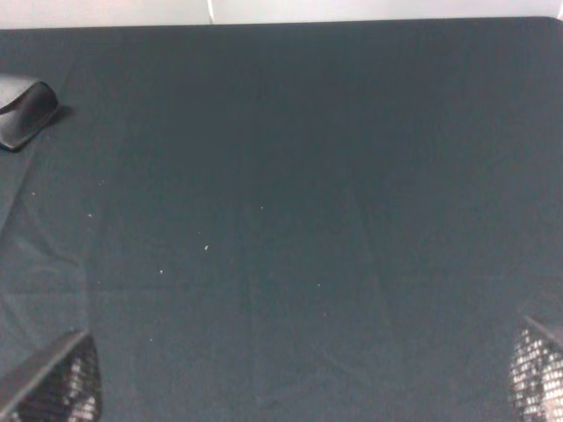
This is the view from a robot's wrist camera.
Input: Is pixel (103,253) more in the foreground than pixel (70,107)? Answer in JSON.
Output: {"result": true}
Input: Measure pixel (343,131) to pixel (541,240), straight line. In mm, please. Answer in JSON.
Output: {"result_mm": 202}
Input: Which has the larger distance to the camera, pixel (541,240) or pixel (152,357)? Answer in JSON.
Output: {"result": "pixel (541,240)"}
